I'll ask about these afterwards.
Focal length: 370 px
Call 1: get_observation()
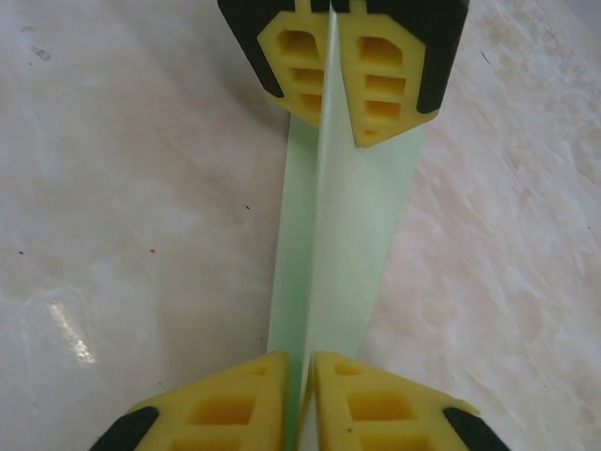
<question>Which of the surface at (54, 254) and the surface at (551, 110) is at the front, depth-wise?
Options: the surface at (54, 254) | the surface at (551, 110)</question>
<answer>the surface at (54, 254)</answer>
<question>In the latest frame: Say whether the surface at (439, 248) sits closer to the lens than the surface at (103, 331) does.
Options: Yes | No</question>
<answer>No</answer>
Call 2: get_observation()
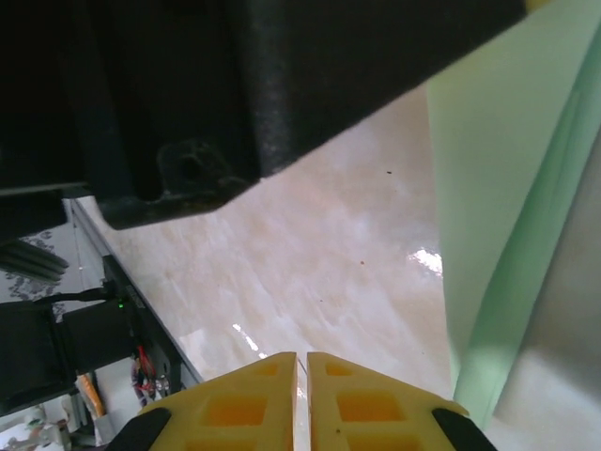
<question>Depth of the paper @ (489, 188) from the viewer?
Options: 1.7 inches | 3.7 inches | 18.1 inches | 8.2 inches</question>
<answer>3.7 inches</answer>
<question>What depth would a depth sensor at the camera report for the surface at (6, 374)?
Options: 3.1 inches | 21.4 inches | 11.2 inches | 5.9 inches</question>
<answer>11.2 inches</answer>
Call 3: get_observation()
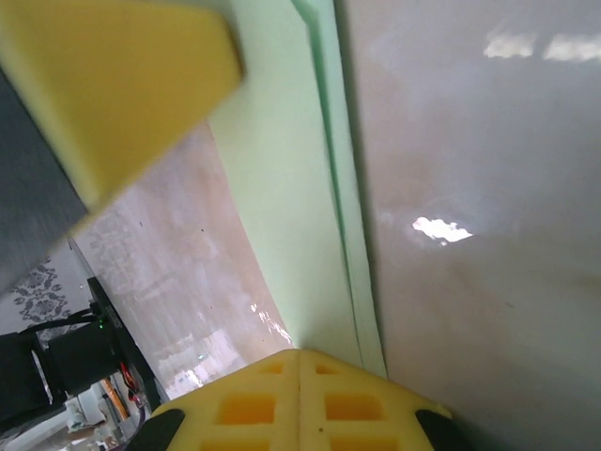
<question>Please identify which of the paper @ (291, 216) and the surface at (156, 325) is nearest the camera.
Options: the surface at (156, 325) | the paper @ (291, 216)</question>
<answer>the paper @ (291, 216)</answer>
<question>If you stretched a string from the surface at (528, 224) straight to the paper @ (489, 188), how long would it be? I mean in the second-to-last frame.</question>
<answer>0.5 inches</answer>
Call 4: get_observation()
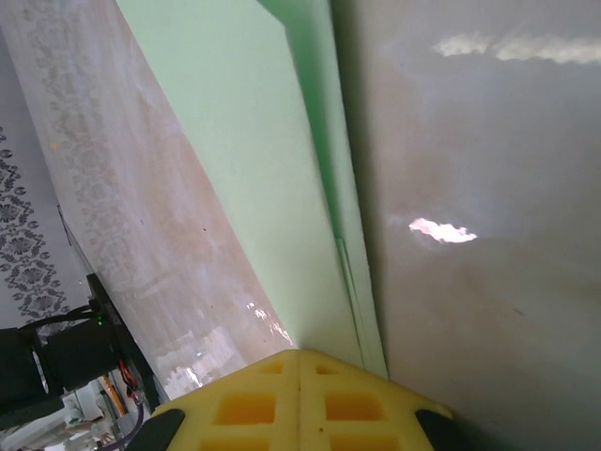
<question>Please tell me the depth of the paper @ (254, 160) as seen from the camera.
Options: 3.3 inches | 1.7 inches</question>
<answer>3.3 inches</answer>
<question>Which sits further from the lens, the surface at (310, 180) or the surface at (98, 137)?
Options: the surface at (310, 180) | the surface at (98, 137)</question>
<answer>the surface at (98, 137)</answer>
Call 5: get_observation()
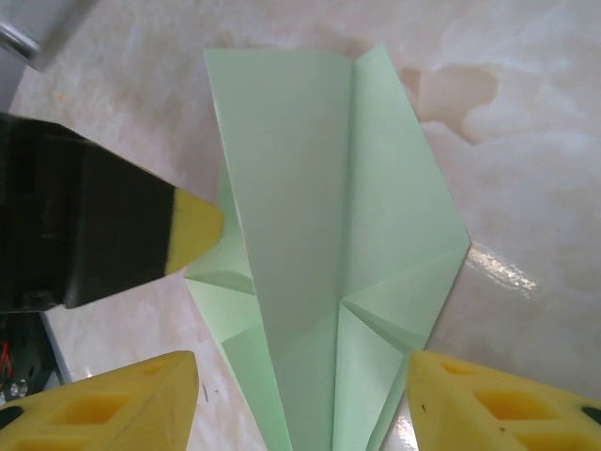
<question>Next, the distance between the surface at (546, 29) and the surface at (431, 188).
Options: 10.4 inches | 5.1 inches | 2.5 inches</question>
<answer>2.5 inches</answer>
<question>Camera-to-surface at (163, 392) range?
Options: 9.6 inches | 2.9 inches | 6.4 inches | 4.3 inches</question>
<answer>2.9 inches</answer>
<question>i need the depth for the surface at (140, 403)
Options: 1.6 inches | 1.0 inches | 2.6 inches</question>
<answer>2.6 inches</answer>
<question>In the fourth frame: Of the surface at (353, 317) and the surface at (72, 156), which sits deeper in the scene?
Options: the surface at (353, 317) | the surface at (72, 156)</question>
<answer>the surface at (72, 156)</answer>
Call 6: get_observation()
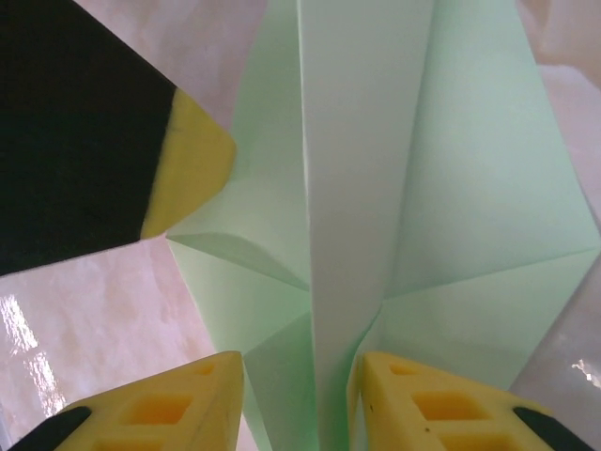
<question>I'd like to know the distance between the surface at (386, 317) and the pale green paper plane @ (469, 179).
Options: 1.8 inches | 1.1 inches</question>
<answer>1.8 inches</answer>
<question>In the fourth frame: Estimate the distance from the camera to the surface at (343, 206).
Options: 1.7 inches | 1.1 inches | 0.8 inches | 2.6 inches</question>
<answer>2.6 inches</answer>
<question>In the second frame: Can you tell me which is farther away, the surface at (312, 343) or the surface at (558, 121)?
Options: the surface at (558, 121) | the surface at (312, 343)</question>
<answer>the surface at (312, 343)</answer>
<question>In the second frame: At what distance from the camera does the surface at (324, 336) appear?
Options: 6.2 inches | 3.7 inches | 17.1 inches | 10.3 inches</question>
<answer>6.2 inches</answer>
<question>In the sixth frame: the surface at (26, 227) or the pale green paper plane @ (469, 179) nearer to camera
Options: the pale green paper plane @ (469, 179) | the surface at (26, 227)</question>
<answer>the surface at (26, 227)</answer>
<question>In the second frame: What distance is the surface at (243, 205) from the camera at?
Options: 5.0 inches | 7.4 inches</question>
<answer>7.4 inches</answer>
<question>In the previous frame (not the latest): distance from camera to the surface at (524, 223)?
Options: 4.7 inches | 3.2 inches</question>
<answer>4.7 inches</answer>
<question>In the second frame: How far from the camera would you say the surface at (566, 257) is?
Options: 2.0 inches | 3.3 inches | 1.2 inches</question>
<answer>3.3 inches</answer>
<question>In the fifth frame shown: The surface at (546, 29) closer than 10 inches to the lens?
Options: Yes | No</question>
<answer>Yes</answer>
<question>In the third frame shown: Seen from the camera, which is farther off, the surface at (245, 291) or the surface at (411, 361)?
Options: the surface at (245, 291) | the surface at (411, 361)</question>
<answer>the surface at (245, 291)</answer>
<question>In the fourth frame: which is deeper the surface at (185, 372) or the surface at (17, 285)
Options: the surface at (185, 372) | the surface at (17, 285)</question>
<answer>the surface at (17, 285)</answer>
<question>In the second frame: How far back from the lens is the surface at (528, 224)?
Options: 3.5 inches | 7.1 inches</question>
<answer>3.5 inches</answer>
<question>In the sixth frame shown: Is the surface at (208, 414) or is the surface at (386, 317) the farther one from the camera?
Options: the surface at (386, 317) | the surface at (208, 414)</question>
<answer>the surface at (386, 317)</answer>
